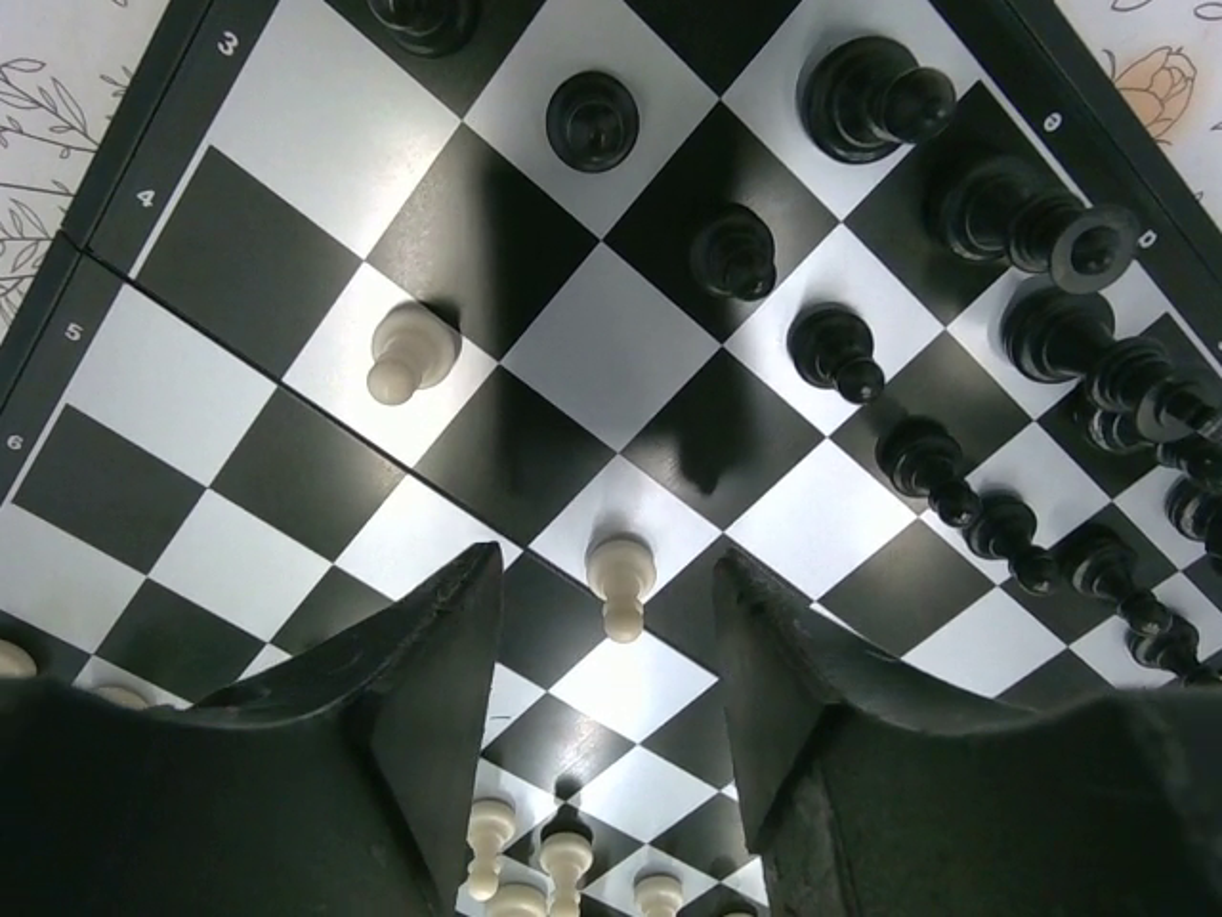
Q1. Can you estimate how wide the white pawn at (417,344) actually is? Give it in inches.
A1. 0.6 inches

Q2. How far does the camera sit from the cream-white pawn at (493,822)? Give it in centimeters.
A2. Somewhere near 21.0 centimeters.

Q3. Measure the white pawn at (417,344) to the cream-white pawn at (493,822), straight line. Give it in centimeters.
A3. I'd say 14.4 centimeters.

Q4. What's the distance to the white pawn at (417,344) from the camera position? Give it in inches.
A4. I'd estimate 5.4 inches.

